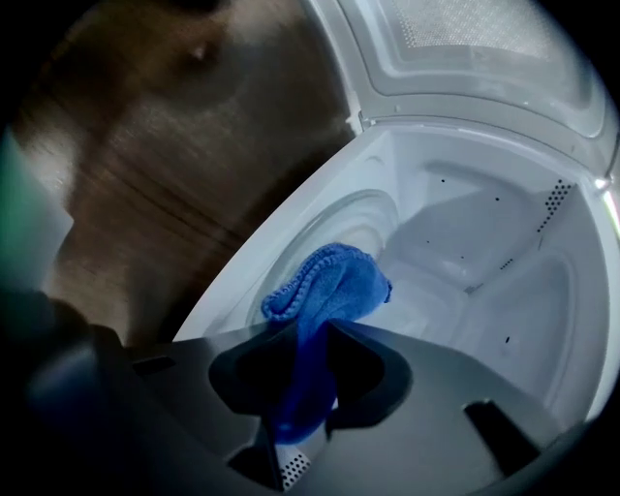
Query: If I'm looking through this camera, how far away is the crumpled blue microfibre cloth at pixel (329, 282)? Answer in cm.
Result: The crumpled blue microfibre cloth at pixel (329, 282) sits about 10.8 centimetres away.
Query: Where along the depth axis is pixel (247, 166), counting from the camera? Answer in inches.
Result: About 3.7 inches.
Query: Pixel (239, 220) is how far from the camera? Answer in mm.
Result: Close to 107 millimetres.
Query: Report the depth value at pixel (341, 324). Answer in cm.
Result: About 9.2 centimetres.
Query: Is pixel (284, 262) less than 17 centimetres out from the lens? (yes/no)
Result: Yes
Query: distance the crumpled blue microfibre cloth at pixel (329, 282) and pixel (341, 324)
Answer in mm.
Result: Around 31 millimetres.
